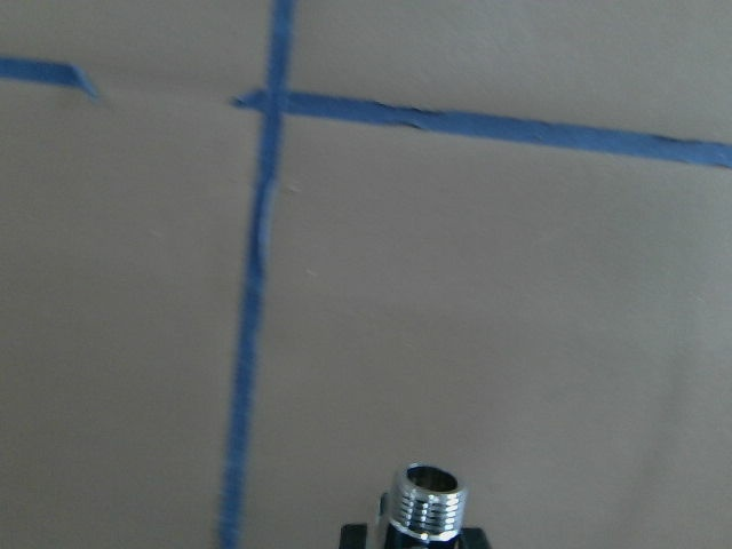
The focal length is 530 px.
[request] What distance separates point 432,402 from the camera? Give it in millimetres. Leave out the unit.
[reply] 229
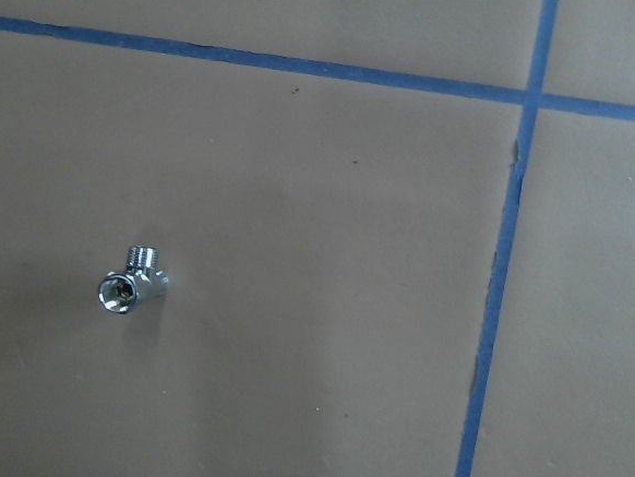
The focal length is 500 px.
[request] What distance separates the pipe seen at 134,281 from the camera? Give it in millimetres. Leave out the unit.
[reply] 307
